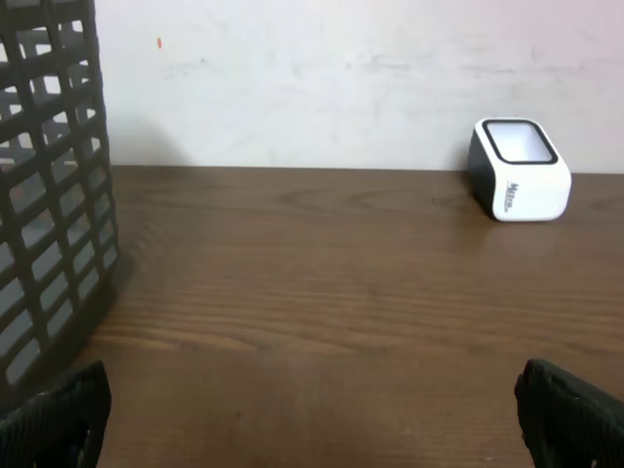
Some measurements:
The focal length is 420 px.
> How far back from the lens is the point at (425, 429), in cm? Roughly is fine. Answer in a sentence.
The point at (425, 429) has a depth from the camera of 26 centimetres.
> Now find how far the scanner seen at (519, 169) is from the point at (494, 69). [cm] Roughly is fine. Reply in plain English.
Straight-line distance, the point at (494, 69) to the scanner seen at (519, 169): 16 centimetres.
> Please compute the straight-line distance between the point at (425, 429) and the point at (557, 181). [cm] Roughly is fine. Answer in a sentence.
The point at (425, 429) and the point at (557, 181) sit about 34 centimetres from each other.
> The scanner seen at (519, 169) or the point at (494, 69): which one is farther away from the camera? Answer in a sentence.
Between the scanner seen at (519, 169) and the point at (494, 69), the object deeper in the scene is the point at (494, 69).
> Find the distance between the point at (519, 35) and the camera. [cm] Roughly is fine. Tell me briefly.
The depth of the point at (519, 35) is 52 centimetres.
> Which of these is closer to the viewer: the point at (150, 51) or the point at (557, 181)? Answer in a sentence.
Comparing how far the point at (150, 51) and the point at (557, 181) are from the camera, the nearer is the point at (557, 181).
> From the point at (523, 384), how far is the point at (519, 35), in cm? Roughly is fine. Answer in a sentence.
The estimated distance from the point at (519, 35) to the point at (523, 384) is 56 centimetres.
